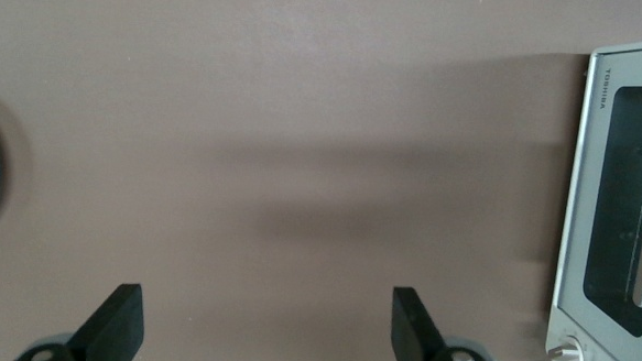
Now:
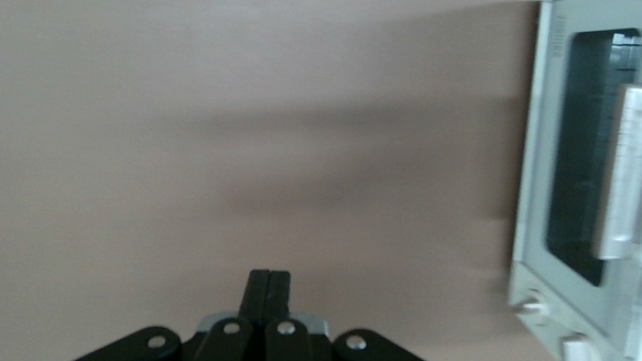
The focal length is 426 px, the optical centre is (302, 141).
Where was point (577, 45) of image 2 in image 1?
[624, 99]
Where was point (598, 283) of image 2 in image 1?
[639, 334]
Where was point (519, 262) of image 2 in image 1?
[557, 307]
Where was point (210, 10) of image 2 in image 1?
[278, 45]
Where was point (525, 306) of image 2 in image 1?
[563, 352]
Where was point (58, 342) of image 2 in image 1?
hidden
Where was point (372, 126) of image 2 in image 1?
[418, 161]
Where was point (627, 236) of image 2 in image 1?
out of view
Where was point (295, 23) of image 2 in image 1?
[353, 62]
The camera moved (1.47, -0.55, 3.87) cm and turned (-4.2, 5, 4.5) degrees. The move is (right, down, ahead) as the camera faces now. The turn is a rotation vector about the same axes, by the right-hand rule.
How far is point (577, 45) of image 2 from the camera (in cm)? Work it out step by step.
In image 1: (624, 99)
Lens distortion: small
Without the rotation = (624, 99) rotated by (4.2, -5, -4.5) degrees = (567, 48)
Parallax in x = 567 - 577 = -10 px
Pixels from centre = 567 - 302 = 265 px
Depth = (focal length × move right - pixels from centre × move ahead) / parallax = (426 × 1.47 - 265 × 3.87) / (-10) = (626.22 - 1025.55) / (-10) = -399.33 / (-10) = 39.9 cm
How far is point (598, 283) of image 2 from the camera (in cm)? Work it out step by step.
In image 1: (639, 334)
Lens distortion: small
Without the rotation = (639, 334) rotated by (4.2, -5, -4.5) degrees = (586, 264)
Parallax in y = 264 - 283 = -19 px
Pixels from centre = 264 - 141 = 123 px
Depth = (focal length × move down - pixels from centre × move ahead) / parallax = (426 × (-0.55) - 123 × 3.87) / (-19) = (-234.3 - 476.01) / (-19) = -710.31 / (-19) = 37.4 cm
